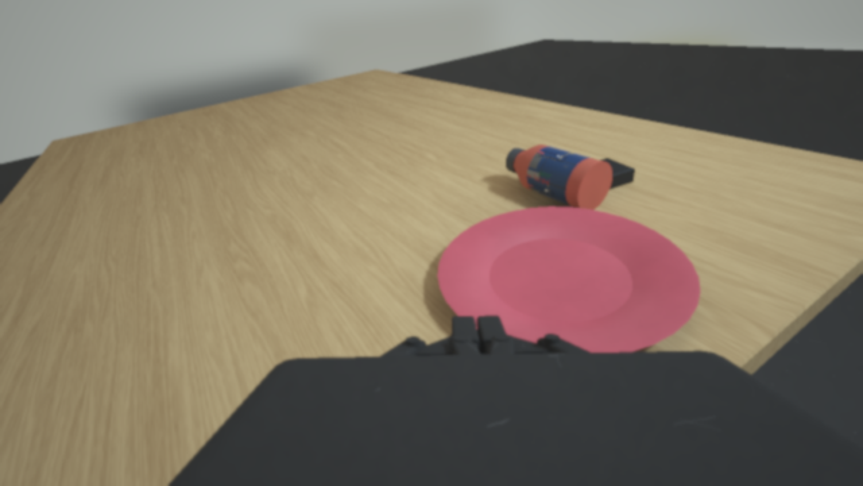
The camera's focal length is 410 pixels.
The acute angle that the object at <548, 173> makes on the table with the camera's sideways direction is 56°.
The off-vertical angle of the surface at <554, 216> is 78°.
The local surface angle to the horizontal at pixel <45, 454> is 0°.
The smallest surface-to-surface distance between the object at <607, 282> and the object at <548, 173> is 0.006m.
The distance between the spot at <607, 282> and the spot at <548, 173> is 0.150m.
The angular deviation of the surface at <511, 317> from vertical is 72°.
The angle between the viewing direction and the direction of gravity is 58°.
